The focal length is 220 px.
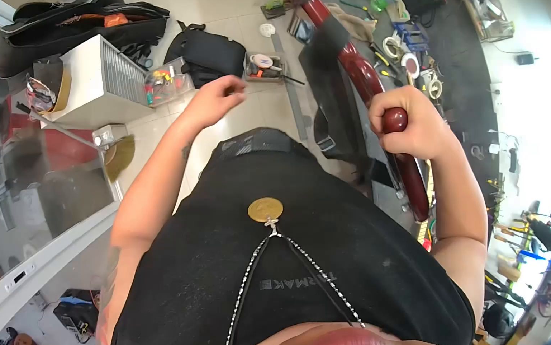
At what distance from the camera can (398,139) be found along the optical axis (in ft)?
0.786

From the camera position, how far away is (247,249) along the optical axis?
0.211 metres

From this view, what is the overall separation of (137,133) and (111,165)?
0.293m

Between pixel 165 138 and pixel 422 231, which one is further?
pixel 422 231

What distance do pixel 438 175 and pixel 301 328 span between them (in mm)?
289

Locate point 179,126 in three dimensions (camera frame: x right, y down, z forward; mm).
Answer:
(-174, -82, 368)

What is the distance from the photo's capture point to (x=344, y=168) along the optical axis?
1637 millimetres

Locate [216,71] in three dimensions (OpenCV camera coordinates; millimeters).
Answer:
(-367, -638, 1256)

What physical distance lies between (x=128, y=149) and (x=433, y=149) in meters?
1.577

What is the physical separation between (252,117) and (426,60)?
3.684 feet

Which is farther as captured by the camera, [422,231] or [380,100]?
[422,231]

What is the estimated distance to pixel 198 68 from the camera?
4.098 ft

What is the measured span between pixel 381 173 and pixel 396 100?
1.632ft

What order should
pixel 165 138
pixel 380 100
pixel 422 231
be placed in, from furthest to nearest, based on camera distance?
pixel 422 231 → pixel 165 138 → pixel 380 100

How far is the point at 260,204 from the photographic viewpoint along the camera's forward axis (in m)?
0.287

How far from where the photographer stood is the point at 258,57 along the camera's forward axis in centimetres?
126.2

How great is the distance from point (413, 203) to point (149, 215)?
472 millimetres

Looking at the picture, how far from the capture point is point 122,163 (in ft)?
4.003

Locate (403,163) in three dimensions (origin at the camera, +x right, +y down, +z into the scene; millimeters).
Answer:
(230, -12, 345)

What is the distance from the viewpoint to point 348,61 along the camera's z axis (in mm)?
355

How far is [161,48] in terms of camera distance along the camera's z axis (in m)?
1.222

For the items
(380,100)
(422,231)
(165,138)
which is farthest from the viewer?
(422,231)
